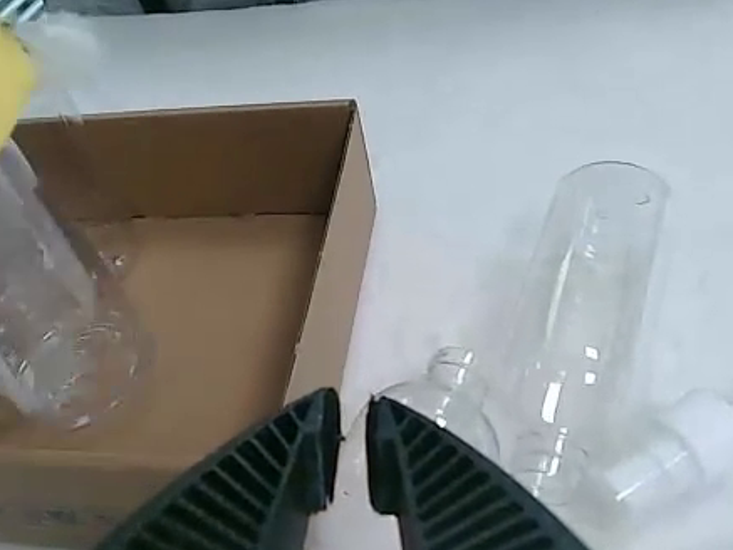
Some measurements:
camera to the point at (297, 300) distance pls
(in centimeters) 28.4
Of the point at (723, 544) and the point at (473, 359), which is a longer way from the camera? point at (473, 359)
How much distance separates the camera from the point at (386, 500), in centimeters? 12.2
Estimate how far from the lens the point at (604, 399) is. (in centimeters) 23.6
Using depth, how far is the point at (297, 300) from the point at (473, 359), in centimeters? 7.1
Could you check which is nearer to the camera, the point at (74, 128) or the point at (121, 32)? point at (74, 128)
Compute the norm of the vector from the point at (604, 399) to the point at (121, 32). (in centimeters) 35.8
